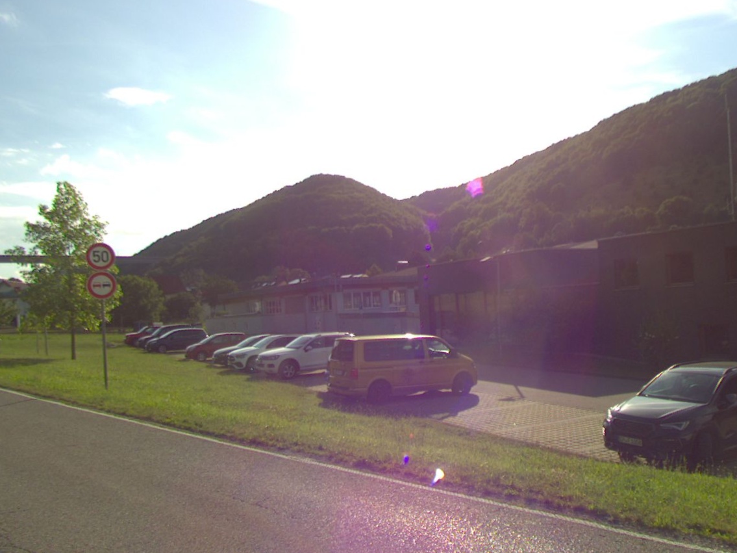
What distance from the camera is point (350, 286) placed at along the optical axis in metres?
56.3

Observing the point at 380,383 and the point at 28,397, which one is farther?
the point at 380,383

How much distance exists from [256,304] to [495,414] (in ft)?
192

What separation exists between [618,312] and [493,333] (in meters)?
7.45

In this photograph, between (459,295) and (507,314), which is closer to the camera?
(507,314)

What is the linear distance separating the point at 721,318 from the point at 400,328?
93.1 feet

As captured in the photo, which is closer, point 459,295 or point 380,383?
point 380,383

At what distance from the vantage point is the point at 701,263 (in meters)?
23.4

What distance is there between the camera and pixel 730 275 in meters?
22.6

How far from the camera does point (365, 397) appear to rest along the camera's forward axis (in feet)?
60.8

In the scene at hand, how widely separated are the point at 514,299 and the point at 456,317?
5.30m

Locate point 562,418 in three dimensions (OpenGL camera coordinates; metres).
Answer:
(5.00, -3.53, -16.16)

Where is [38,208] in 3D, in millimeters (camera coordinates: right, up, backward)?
(-14856, 2965, -30712)

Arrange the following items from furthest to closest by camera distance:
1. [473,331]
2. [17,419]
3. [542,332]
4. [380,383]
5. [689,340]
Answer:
[473,331]
[542,332]
[689,340]
[380,383]
[17,419]

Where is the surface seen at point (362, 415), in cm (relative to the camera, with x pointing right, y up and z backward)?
(-14, -355, -1689)

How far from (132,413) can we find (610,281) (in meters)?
22.1

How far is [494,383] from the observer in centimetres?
2392

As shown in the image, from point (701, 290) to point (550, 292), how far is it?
21.1ft

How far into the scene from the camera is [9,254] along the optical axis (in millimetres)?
29594

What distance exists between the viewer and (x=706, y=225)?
75.3 feet

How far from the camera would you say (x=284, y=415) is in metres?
12.4

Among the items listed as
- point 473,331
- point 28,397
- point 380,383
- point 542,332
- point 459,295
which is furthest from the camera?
point 459,295

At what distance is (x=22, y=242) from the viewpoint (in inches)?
1200
